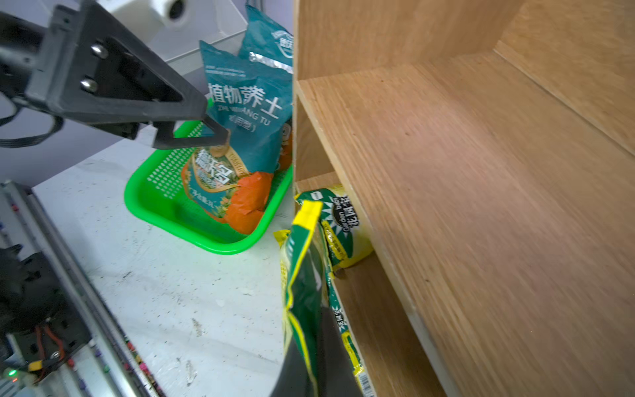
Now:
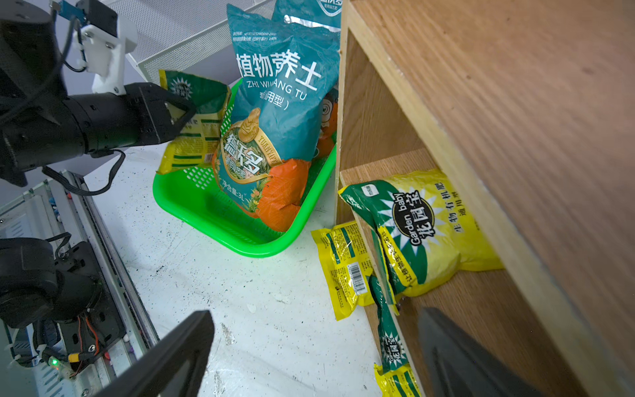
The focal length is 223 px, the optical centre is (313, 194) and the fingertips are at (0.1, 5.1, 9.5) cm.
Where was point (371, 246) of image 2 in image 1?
[316, 233]
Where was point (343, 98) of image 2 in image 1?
[296, 131]
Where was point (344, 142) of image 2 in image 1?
[298, 161]
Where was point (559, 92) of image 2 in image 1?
[392, 144]
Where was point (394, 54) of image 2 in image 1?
[319, 118]
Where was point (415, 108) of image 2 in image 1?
[329, 149]
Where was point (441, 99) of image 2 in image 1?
[339, 145]
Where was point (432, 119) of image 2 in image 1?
[334, 155]
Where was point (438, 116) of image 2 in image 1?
[337, 154]
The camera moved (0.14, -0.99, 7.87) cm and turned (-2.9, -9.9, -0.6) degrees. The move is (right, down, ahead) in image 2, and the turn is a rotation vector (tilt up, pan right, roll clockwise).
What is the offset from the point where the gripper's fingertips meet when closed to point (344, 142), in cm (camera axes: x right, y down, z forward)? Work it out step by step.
In image 1: (298, 161)
Lens distortion: small
Without the rotation = (298, 161) rotated by (2.9, 9.9, 0.6) degrees = (337, 149)
Parallax in x = 337 - 344 = -7 px, too small to triangulate
Estimated depth ~ 22.0 cm
Right of the camera ~ 3.1 cm
Down from the camera ~ -4.8 cm
From the fingertips = (right, down, depth) - fingertips = (3.1, -4.8, 22.0) - (0.1, 5.1, 9.5) = (3.0, -9.9, 12.5) cm
Is that point where the fingertips would close? no
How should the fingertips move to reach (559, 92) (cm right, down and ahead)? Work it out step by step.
In image 1: (392, 144)
Lens distortion: small
Without the rotation = (392, 144) rotated by (2.9, 9.9, 0.6) degrees = (441, 128)
Parallax in x = 441 - 559 = -118 px
Pixels from centre = 441 - 313 = 128 px
Depth = (focal length * move right - pixels from centre * move ahead) / parallax = (223 * 0.14 - 128 * 7.87) / (-118) = (31.22 - 1007.36) / (-118) = -976.14 / (-118) = 8.3 cm
Right of the camera ~ 9.2 cm
Down from the camera ~ -3.6 cm
From the fingertips = (right, down, depth) - fingertips = (9.2, -3.6, 8.3) - (0.1, 5.1, 9.5) = (9.1, -8.7, -1.2) cm
Is that point where the fingertips would close? no
